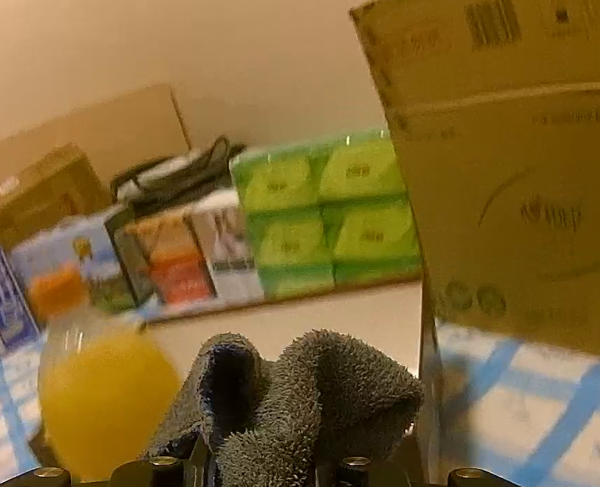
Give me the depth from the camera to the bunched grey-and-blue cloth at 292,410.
Approximately 4.7 in

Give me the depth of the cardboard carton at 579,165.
Approximately 16.3 in

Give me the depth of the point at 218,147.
Approximately 69.8 in

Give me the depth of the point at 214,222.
Approximately 33.2 in

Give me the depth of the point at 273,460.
Approximately 4.2 in

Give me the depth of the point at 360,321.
Approximately 21.0 in

